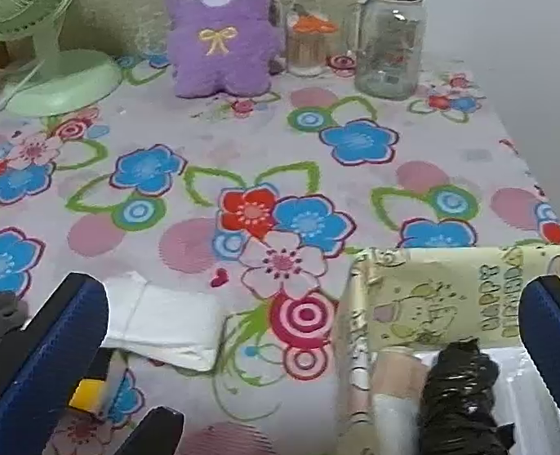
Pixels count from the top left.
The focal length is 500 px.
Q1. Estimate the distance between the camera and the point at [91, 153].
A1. 50.6 centimeters.

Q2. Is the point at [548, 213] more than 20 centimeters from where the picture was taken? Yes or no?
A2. Yes.

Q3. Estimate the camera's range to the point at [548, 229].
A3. 41.0 centimeters.

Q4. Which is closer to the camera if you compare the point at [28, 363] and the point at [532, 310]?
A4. The point at [28, 363].

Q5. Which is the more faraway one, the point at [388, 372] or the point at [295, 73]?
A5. The point at [295, 73].

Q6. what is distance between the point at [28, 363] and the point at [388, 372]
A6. 23.9 centimeters.

